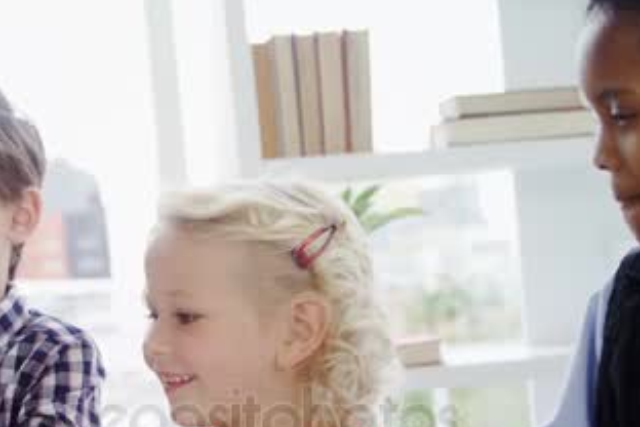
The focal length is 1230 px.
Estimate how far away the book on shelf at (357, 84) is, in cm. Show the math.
Endpoints: (355, 30), (360, 153)
True size ~ 24.6 cm
Apparent size = sqrt((360 - 355)**2 + (153 - 30)**2) = 123 px
Distance = focal length * true size / apparent size = 1230 * 24.6 / 123 = 246.0 cm
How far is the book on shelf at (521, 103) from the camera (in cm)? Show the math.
Endpoints: (440, 108), (581, 97)
True size ~ 28.1 cm
Apparent size = sqrt((581 - 440)**2 + (108 - 97)**2) = 141 px
Distance = focal length * true size / apparent size = 1230 * 28.1 / 141 = 245.1 cm
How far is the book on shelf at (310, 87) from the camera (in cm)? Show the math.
Endpoints: (305, 34), (312, 155)
True size ~ 24.1 cm
Apparent size = sqrt((312 - 305)**2 + (155 - 34)**2) = 121 px
Distance = focal length * true size / apparent size = 1230 * 24.1 / 121 = 245.0 cm
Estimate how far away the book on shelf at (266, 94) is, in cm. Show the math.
Endpoints: (261, 43), (272, 158)
True size ~ 22.9 cm
Apparent size = sqrt((272 - 261)**2 + (158 - 43)**2) = 116 px
Distance = focal length * true size / apparent size = 1230 * 22.9 / 116 = 242.8 cm
